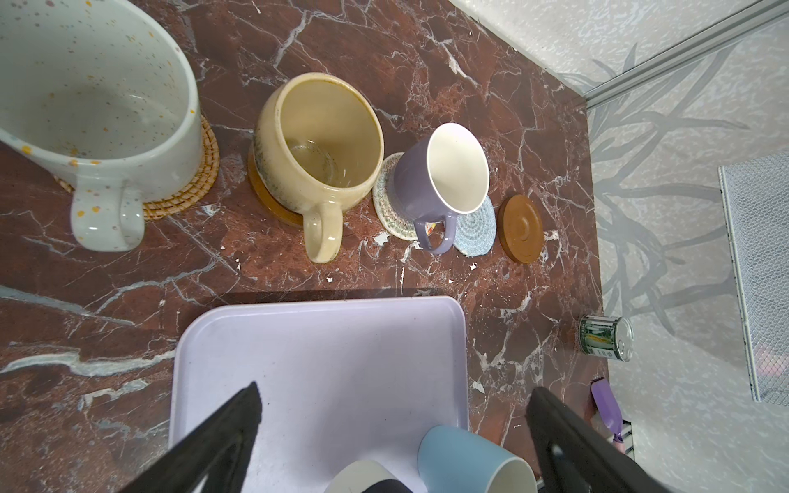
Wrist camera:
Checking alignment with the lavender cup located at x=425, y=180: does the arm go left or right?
right

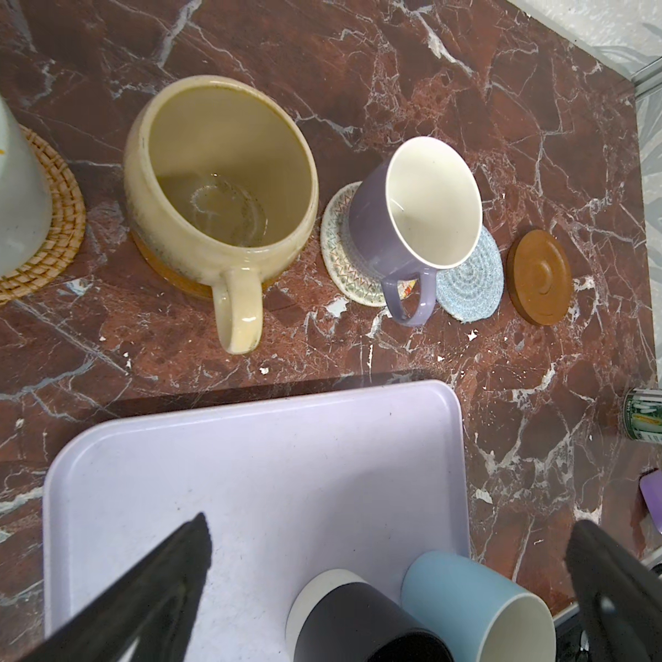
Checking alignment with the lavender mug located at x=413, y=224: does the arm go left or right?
right

